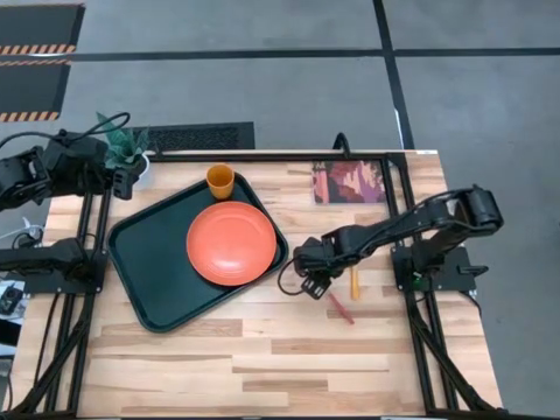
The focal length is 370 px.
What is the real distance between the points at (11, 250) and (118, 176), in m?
0.318
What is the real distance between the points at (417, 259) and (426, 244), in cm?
4.9
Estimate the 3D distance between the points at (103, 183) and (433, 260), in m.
0.762
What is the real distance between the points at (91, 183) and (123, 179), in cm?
6.7
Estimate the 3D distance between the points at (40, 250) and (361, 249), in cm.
71.6
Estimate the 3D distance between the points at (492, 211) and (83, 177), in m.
0.756
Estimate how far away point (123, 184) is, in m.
0.718
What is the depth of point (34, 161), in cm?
64.1
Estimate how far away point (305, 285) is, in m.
0.912
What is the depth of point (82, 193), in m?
0.720
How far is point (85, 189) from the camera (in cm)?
72.4
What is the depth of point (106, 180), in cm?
75.1
